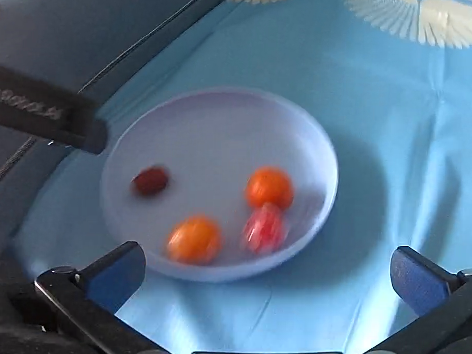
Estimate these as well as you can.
The plate @ column 220, row 115 or the red wrapped fruit @ column 264, row 227: which is more compact in the real world? -> red wrapped fruit
Starting at the red wrapped fruit @ column 264, row 227 in the picture, would you move down or up to reach the plate @ column 220, row 115? -> up
